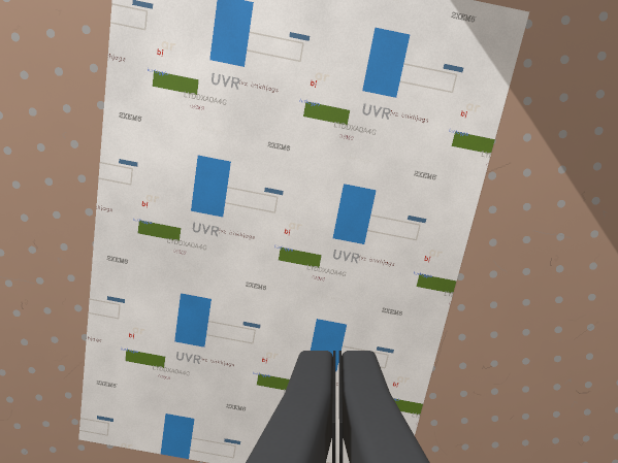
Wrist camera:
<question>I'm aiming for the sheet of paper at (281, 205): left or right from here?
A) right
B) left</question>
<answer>B)</answer>
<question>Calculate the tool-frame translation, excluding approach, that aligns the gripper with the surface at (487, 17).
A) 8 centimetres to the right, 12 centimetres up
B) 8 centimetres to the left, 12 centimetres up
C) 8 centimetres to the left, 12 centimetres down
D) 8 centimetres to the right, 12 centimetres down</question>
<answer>A)</answer>
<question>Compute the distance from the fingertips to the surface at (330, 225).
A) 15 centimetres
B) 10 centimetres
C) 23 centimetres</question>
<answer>A)</answer>
